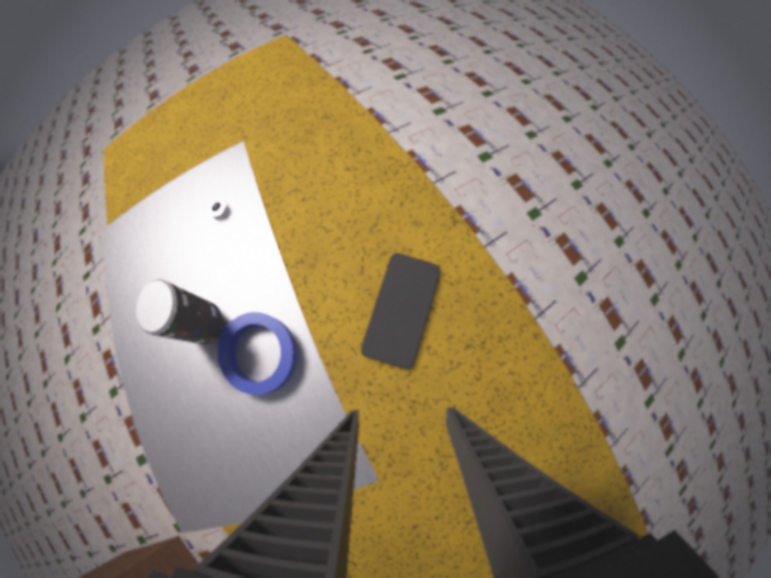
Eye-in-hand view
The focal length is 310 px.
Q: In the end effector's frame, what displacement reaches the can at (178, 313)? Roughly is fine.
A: 235 mm to the left, 9 mm up, 170 mm forward
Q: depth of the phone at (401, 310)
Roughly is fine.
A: About 399 mm
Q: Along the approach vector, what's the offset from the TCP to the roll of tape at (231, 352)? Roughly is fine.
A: About 247 mm
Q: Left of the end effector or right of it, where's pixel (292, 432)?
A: Left
